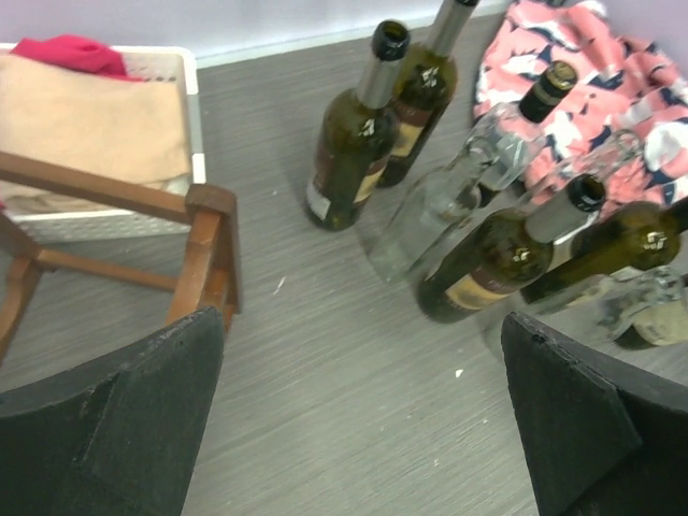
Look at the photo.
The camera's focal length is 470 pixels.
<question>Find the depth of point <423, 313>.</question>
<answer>58.1 cm</answer>
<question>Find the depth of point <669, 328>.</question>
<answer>52.6 cm</answer>
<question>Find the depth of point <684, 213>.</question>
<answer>40.0 cm</answer>
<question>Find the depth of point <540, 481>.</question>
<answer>11.1 cm</answer>
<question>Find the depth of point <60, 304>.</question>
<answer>51.2 cm</answer>
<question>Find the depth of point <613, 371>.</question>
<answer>8.8 cm</answer>
